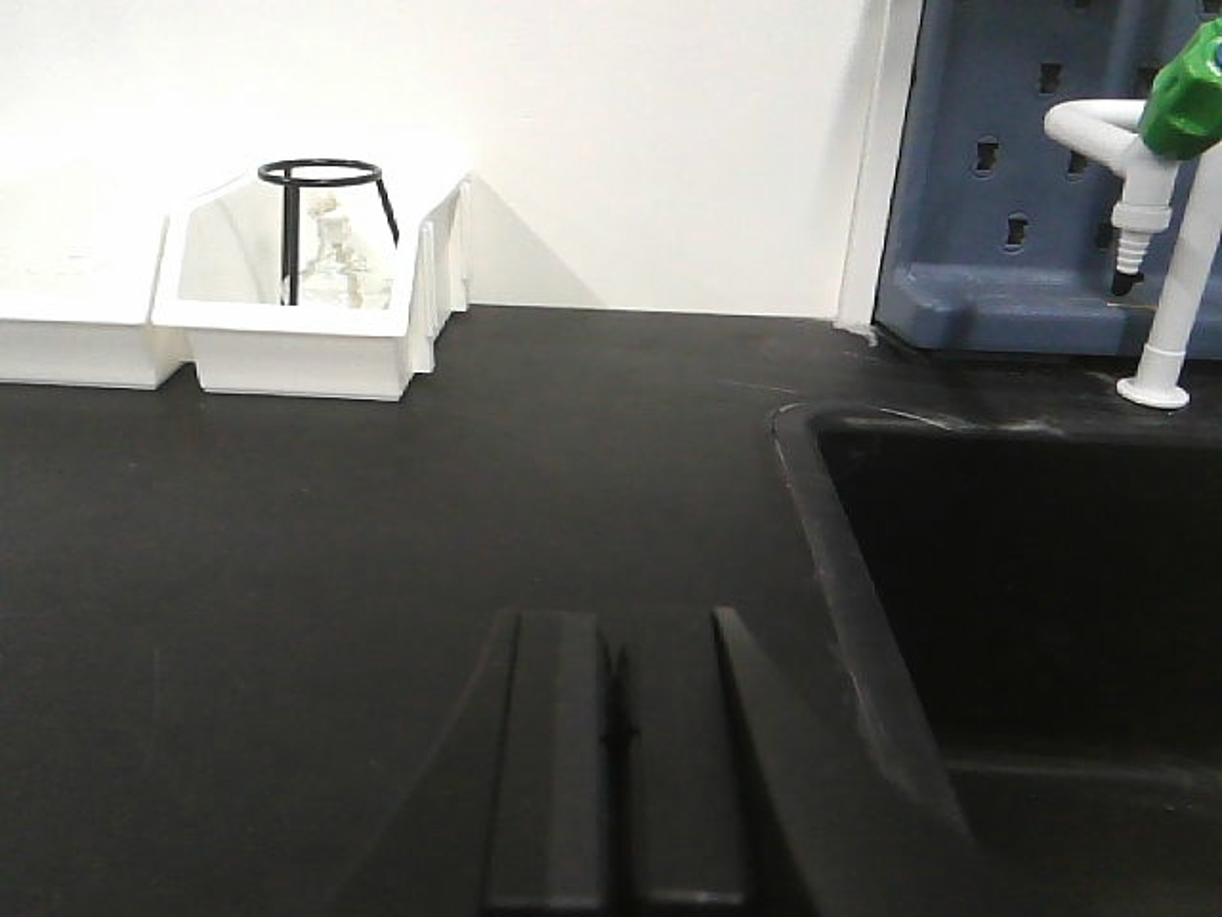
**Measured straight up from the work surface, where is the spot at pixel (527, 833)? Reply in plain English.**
It's 0.188 metres up.

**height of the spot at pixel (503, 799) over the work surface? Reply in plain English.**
Its height is 0.187 metres.

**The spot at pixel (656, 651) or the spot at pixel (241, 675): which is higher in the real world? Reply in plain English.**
The spot at pixel (656, 651) is higher.

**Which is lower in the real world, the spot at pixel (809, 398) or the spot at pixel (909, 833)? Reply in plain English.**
The spot at pixel (809, 398) is lower.

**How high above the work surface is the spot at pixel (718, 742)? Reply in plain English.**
Its height is 0.183 metres.

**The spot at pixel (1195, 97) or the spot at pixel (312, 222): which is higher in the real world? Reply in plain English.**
The spot at pixel (1195, 97) is higher.

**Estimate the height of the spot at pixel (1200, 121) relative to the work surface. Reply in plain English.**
It's 0.204 metres up.

